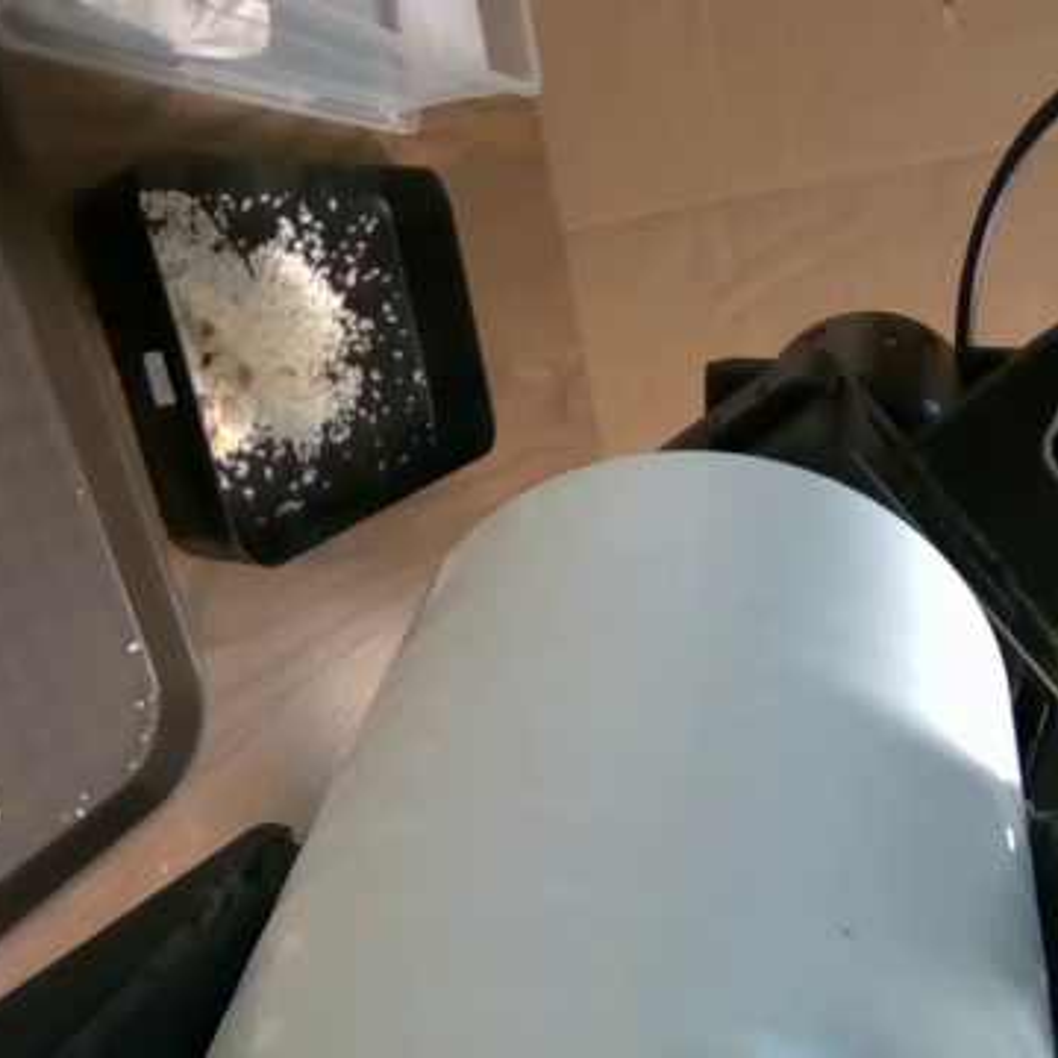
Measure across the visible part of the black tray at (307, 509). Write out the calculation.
True span ~ 20.1 cm
Opposite edges: (242, 159), (355, 521)
Apparent span = sqrt((355 - 242)**2 + (521 - 159)**2) = 379 px
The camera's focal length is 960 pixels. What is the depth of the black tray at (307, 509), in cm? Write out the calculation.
Depth = focal length * true span / apparent span = 960 * 20.1 / 379 = 50.9 cm
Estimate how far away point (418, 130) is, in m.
0.67
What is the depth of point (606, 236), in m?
0.89
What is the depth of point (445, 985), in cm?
6.6
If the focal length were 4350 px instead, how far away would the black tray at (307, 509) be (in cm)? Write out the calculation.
Depth = focal length * true span / apparent span = 4350 * 20.1 / 379 = 230.7 cm
